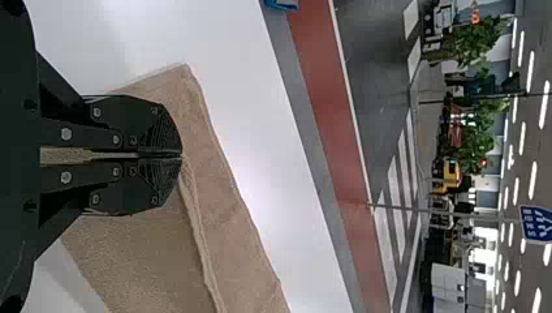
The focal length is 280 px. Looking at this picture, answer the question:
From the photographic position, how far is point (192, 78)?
0.342m

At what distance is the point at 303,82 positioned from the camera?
2209 millimetres

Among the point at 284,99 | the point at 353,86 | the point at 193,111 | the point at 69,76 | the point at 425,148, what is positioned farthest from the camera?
the point at 425,148

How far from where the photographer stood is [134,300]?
28.5 centimetres

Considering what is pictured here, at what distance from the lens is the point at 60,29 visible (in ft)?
0.770

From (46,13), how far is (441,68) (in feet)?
34.802

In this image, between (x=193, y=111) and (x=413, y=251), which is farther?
(x=413, y=251)

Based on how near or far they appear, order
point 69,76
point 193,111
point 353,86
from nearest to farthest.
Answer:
point 69,76, point 193,111, point 353,86

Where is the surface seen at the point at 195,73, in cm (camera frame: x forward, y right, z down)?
(35.0, -10.0, -10.2)

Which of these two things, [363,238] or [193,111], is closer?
[193,111]

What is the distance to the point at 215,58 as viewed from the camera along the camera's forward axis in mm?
375

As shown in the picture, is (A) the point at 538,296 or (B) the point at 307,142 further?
(A) the point at 538,296

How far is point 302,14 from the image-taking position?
2181 mm

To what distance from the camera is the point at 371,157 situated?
3.753m

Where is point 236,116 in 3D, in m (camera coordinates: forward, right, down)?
(0.410, -0.058, -0.056)

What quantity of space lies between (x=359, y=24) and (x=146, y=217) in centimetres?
362.8

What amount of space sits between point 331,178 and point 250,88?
7.587ft

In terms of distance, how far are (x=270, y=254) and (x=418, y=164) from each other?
7.252 metres

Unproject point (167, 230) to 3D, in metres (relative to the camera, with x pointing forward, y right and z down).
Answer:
(0.313, -0.121, 0.083)

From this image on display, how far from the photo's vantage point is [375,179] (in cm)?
391.5

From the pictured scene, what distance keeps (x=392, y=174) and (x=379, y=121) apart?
3.711 ft

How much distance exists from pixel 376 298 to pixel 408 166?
2826mm

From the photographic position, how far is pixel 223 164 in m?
0.381
